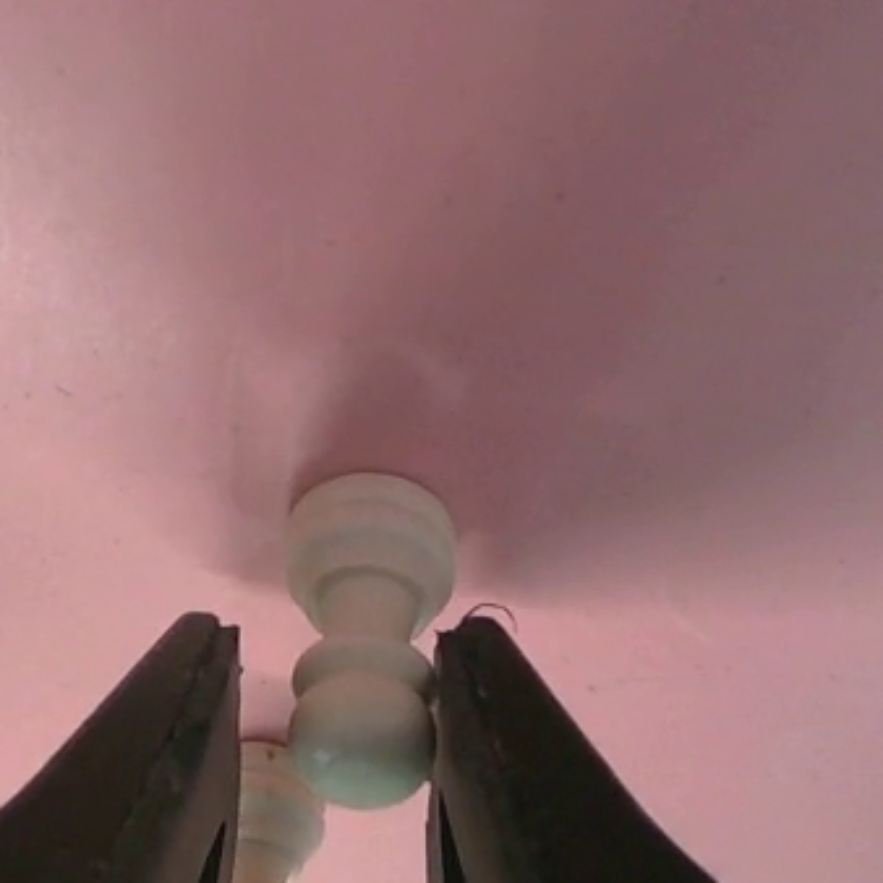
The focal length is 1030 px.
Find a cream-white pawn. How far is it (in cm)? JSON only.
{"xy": [369, 536], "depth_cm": 9.2}
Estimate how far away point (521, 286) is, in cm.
8.5
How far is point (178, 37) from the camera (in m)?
0.076
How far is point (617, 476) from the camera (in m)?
0.095
